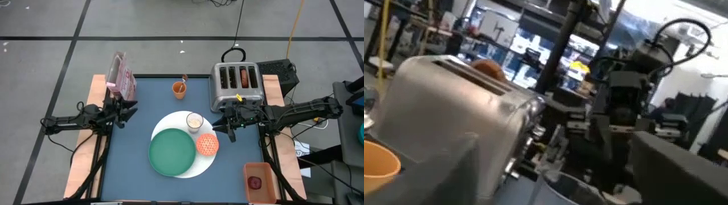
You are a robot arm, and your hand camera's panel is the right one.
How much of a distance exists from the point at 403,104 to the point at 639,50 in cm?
40.3

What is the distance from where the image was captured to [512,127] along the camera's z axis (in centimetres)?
51.1

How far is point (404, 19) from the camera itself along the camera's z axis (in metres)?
4.123

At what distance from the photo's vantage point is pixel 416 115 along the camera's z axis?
516 millimetres

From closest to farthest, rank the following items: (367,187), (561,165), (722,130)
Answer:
1. (367,187)
2. (561,165)
3. (722,130)

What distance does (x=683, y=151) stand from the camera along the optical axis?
9.1 centimetres

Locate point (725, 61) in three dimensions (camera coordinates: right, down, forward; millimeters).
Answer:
(2512, -579, 4696)

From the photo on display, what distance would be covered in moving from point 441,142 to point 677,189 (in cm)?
47.9

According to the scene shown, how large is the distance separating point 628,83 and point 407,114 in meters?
0.358

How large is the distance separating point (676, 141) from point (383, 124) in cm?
47.5

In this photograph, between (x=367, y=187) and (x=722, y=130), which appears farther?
(x=722, y=130)

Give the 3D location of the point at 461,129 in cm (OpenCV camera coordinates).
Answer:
(-13.5, 4.3, 51.0)

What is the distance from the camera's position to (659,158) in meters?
0.089

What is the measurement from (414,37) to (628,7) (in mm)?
3981

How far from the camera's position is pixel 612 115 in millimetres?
531

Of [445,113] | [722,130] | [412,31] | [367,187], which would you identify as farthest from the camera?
[412,31]

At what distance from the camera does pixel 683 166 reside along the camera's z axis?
0.265 ft

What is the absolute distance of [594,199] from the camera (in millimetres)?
405

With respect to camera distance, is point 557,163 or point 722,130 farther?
point 722,130

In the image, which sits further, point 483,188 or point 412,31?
point 412,31

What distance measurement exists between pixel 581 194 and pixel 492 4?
4.705m

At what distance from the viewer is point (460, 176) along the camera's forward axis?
8.4 centimetres

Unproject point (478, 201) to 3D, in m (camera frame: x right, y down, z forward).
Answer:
(-0.109, 0.159, 0.519)
